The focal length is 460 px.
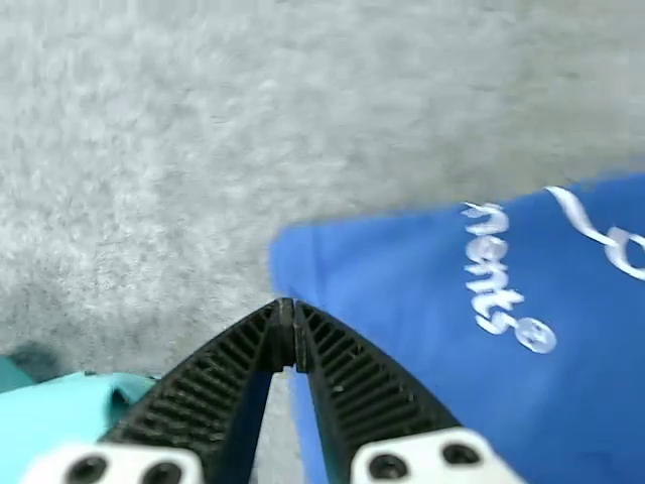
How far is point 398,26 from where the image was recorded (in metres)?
0.21

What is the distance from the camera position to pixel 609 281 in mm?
194

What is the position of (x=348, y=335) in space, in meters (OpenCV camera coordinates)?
(0.009, 0.024, 0.113)

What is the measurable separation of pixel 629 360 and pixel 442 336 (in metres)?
0.08

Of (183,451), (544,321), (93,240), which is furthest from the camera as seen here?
(93,240)

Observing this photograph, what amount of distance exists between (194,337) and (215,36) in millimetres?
144

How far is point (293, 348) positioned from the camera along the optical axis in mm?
123

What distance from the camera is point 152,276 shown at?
0.23 m

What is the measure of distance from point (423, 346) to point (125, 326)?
144mm

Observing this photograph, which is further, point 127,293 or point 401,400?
point 127,293

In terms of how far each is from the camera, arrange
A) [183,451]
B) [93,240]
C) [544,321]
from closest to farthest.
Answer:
[183,451] < [544,321] < [93,240]

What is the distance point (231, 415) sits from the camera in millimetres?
86

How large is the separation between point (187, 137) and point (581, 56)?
18.2cm

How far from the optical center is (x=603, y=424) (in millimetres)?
195

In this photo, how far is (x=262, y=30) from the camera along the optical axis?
0.22 m

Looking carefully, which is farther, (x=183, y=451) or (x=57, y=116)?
(x=57, y=116)

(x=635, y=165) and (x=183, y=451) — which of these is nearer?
(x=183, y=451)

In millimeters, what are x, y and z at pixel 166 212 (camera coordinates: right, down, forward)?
(-70, -12, 224)

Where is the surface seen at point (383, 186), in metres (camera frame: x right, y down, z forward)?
(0.034, -0.024, 0.212)

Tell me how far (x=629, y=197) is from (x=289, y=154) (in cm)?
14.7

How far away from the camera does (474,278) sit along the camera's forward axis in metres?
0.20

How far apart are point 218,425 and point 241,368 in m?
0.02

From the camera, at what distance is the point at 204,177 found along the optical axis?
0.726 ft
